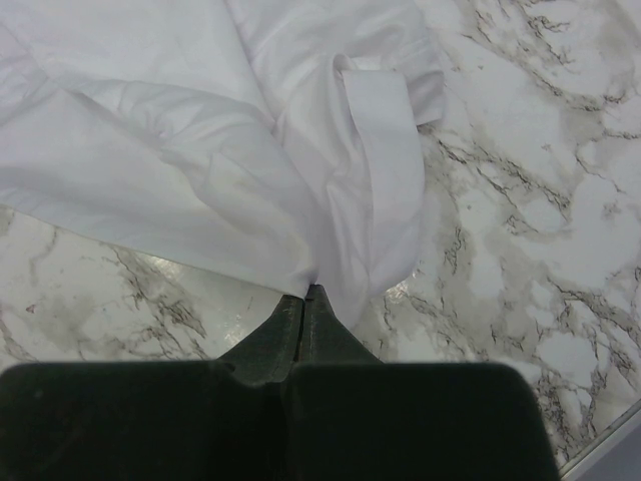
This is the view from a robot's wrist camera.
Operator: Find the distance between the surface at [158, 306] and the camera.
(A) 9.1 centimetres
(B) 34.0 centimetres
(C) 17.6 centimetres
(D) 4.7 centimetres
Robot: (B)
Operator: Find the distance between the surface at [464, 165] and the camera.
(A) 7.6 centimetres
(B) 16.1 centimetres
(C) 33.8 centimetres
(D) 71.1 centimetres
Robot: (C)
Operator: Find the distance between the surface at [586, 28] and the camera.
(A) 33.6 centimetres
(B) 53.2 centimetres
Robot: (A)
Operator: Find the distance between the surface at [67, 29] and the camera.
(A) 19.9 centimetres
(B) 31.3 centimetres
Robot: (B)
